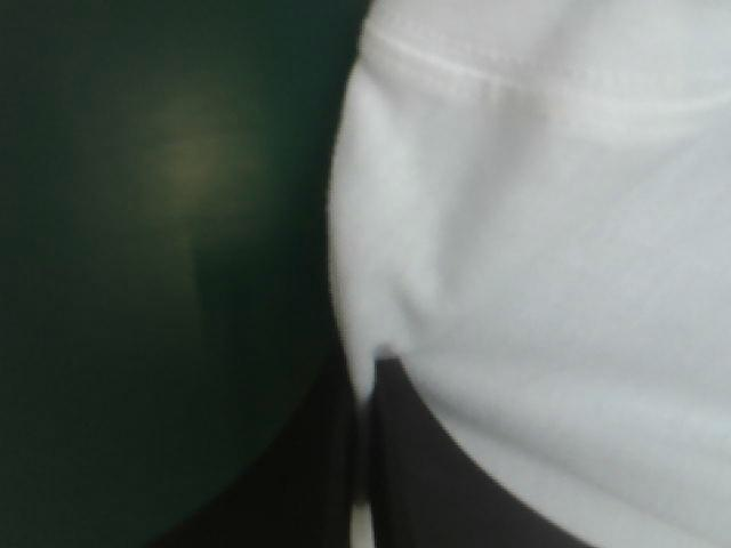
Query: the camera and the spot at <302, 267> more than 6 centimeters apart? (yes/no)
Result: yes
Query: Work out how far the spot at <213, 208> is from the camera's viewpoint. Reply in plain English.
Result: 12.0 centimeters.
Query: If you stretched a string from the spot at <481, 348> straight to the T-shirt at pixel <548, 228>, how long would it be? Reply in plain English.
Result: It's about 3.0 centimeters.
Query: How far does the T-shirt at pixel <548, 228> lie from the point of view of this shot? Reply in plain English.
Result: Its depth is about 12.4 centimeters.
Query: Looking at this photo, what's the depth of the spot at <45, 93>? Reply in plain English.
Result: 11.5 centimeters or so.
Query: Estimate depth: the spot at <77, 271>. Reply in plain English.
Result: 12.9 centimeters or so.
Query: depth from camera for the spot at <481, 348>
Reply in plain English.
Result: Somewhere near 12.6 centimeters.
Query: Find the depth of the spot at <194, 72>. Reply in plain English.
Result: Approximately 11.1 centimeters.
